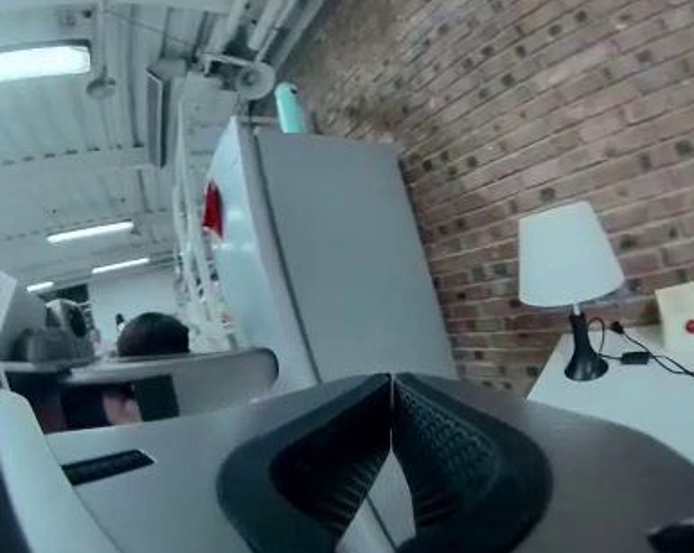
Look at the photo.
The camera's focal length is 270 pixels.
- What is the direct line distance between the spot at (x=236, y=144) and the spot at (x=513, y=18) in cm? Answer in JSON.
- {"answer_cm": 82.9}
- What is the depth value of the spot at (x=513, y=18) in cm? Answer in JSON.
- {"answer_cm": 47.0}
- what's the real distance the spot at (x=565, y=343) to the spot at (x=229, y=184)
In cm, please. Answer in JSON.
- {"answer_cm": 94.4}
